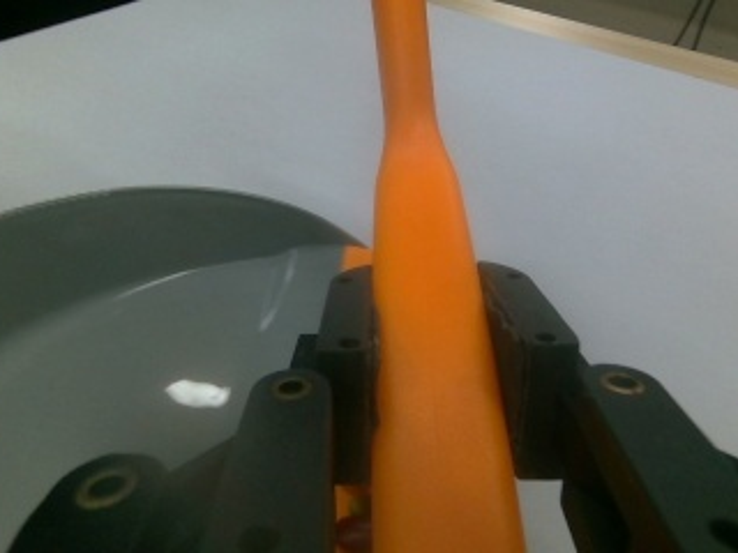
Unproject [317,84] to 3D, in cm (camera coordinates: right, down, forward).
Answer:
(-3.1, -11.6, 30.3)

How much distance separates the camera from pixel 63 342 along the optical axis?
17.2 centimetres

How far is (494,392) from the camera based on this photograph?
83 mm

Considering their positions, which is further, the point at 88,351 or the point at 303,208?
the point at 303,208

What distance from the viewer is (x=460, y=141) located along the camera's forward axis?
0.26 m

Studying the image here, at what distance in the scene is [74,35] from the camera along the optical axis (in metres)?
0.35

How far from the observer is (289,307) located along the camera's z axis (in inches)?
7.15

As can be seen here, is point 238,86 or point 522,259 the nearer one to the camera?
point 522,259

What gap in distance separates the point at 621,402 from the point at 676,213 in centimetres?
18.8

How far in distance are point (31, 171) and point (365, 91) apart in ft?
0.59

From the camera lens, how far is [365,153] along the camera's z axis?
250 mm

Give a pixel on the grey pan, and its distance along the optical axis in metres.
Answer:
[88,346], 0.171 metres

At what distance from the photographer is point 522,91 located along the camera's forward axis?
294 mm

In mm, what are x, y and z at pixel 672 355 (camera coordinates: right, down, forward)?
(101, 27, 165)

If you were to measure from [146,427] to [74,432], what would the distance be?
0.069 ft

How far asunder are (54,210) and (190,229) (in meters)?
0.04

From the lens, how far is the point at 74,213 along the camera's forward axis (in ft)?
0.57

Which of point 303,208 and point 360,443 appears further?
point 303,208
